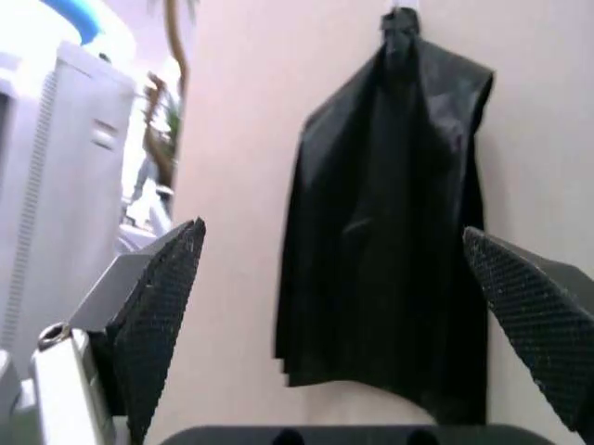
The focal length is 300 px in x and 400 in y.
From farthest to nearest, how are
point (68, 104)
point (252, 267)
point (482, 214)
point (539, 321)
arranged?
point (68, 104) → point (252, 267) → point (482, 214) → point (539, 321)

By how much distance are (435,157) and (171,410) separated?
64.1 cm

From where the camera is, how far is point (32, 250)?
0.834 m

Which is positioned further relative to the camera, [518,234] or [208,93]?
[208,93]

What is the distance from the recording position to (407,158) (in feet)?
1.274

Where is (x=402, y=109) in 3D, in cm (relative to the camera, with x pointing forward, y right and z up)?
(40.2, 14.7, 11.8)

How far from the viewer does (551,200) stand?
1.045ft

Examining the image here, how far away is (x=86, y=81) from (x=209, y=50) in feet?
1.457

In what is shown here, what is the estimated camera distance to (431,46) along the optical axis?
1.248 ft

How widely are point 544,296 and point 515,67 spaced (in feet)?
1.223

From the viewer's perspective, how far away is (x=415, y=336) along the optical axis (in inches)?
14.66

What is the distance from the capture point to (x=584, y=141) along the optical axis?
1.012 feet

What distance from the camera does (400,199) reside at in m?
0.391

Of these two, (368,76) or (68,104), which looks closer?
(368,76)

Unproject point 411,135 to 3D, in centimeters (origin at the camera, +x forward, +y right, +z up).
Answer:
(38.7, 15.3, 8.8)

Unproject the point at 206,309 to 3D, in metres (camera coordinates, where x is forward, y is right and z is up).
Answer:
(0.628, -0.183, -0.131)

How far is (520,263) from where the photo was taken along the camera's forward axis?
8.8 cm

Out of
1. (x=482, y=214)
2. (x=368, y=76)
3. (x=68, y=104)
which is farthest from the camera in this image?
(x=68, y=104)

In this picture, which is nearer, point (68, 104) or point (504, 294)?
point (504, 294)

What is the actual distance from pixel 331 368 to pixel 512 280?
0.365m

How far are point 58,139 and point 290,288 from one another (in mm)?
836

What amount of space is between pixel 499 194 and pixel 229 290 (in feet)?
1.516

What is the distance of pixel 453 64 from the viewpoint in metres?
0.338
